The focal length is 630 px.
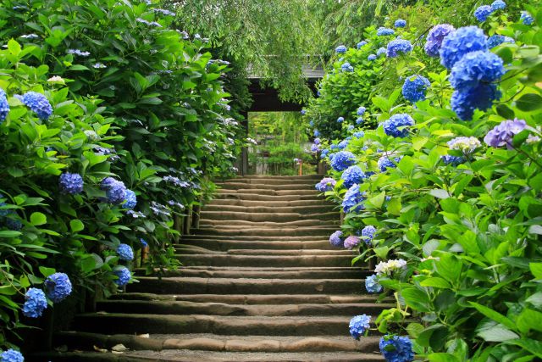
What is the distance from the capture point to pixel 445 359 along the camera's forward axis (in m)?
1.69

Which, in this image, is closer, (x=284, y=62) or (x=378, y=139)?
(x=378, y=139)

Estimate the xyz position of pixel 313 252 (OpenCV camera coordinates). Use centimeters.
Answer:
(48, 80, 702)

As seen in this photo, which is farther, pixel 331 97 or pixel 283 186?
pixel 283 186

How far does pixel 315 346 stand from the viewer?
4.29 metres

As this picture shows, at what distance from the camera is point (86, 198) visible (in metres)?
3.47

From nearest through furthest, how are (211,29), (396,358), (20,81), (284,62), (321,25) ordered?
(396,358), (20,81), (211,29), (284,62), (321,25)

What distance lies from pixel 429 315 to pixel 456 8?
10.2 feet

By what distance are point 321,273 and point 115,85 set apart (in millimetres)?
2821

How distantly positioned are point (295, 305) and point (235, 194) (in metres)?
5.44

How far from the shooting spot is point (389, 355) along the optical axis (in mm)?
2518

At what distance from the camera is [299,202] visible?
10039 millimetres

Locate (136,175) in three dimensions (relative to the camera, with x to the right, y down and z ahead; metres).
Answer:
(-0.82, -0.04, 3.85)

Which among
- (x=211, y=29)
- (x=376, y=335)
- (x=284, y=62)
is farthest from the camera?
(x=284, y=62)

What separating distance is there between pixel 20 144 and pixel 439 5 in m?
4.31

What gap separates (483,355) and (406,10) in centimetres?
799

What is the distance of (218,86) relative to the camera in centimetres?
481

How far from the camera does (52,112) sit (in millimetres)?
3078

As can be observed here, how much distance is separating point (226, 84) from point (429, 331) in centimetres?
1000

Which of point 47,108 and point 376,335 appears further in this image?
point 376,335

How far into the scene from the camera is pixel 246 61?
9.49m

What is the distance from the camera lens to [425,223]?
2717 mm

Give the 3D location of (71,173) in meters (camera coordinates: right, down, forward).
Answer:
(-0.97, -0.04, 3.07)
